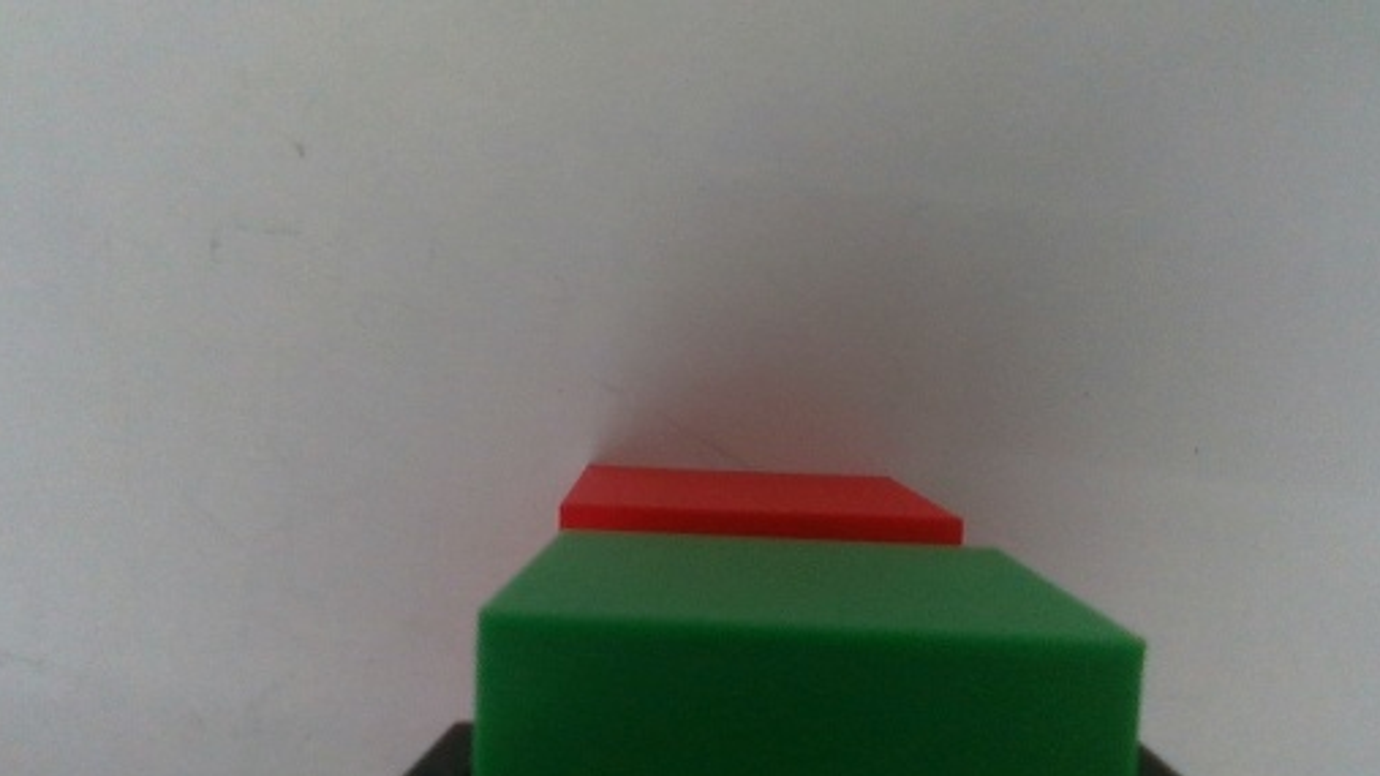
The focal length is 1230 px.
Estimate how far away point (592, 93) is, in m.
0.183
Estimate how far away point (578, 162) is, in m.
0.184
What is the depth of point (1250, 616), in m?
0.193
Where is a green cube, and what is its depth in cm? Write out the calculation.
Pixel: (809, 725)
Edges: (474, 756), (1136, 756)
Apparent size = 1136 - 474 = 662 px
Physical size: about 4.9 cm
Distance = focal length * physical size / apparent size = 1230 * 4.9 / 662 = 9.1 cm
